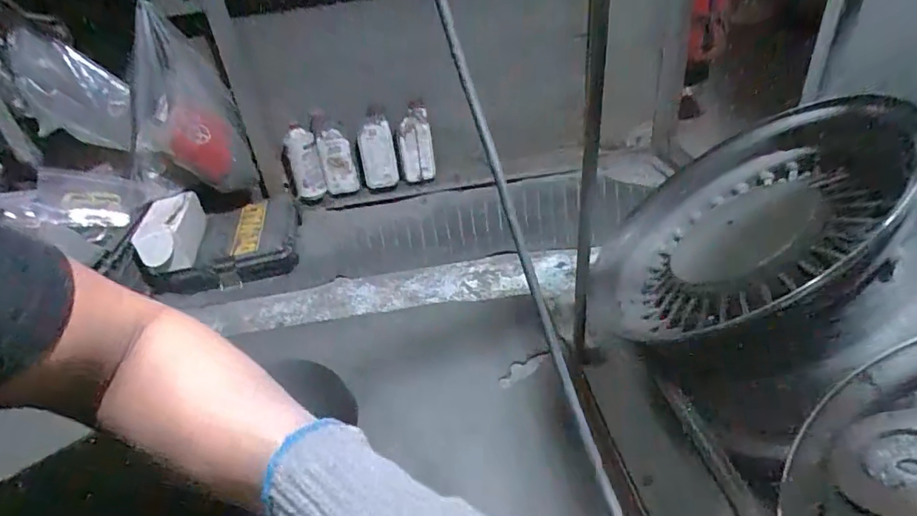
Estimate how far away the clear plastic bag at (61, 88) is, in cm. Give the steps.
Edge pixels: (6, 61), (130, 108)
Real span ≈ 28.4 cm
Apparent span = √((130 - 6)² + (108 - 61)²) = 133 px
Focal length ≈ 500 px
Depth = focal length · real span / apparent span = 500 · 28.4 / 133 = 106.8 cm
